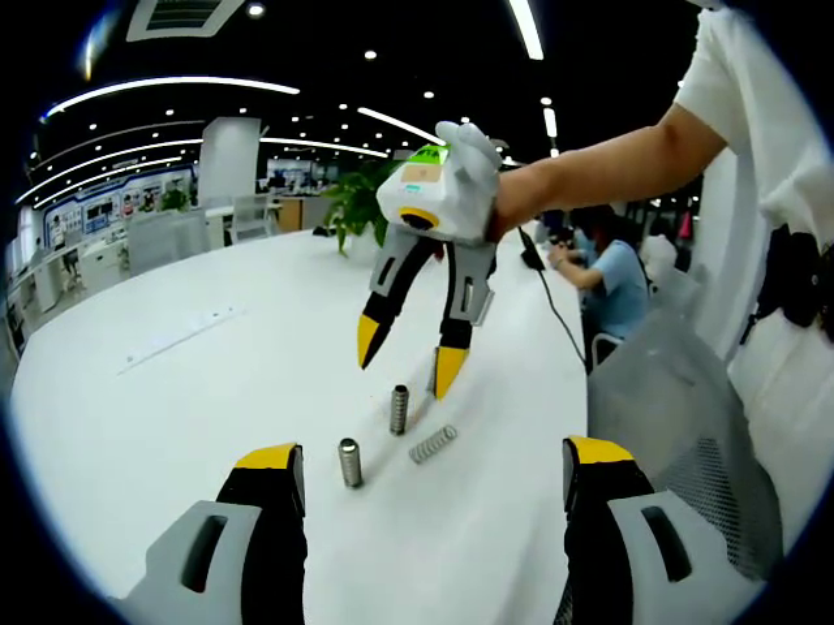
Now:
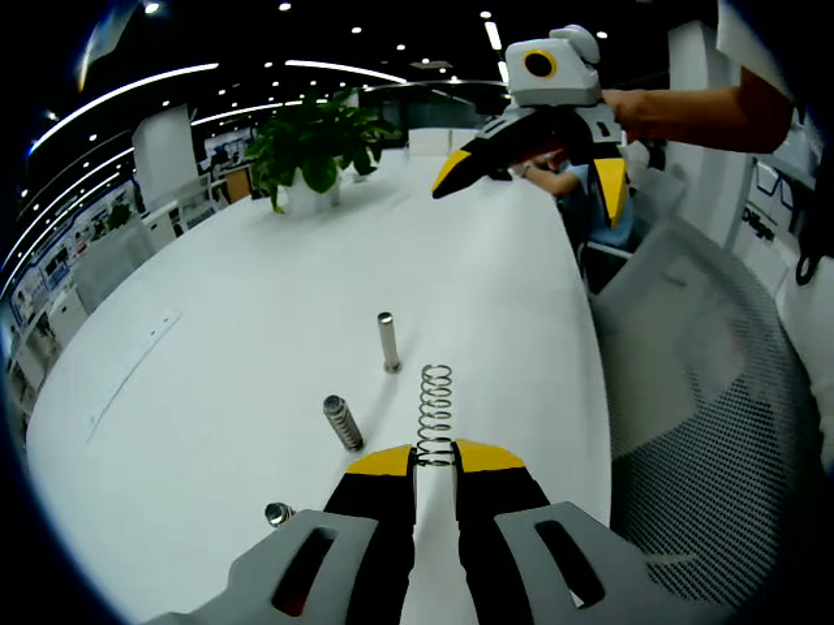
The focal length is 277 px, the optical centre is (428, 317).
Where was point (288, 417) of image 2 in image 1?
[346, 408]
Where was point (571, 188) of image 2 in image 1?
[594, 284]
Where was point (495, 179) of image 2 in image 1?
[531, 267]
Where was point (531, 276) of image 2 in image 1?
[544, 351]
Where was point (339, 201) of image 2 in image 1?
hidden
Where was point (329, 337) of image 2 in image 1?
[384, 363]
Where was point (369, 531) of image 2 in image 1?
on the gripper
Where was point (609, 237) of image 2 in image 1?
[623, 331]
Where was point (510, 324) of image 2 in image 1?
[522, 381]
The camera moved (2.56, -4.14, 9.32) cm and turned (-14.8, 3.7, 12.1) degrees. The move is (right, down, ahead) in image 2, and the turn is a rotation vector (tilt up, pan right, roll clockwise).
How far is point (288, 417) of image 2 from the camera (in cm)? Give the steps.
In image 1: (346, 408)
Lens distortion: too large to triangulate
Estimated depth ~ 20.4 cm
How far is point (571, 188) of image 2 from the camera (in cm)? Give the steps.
In image 1: (594, 284)
Lens distortion: too large to triangulate
Estimated depth ~ 70.3 cm
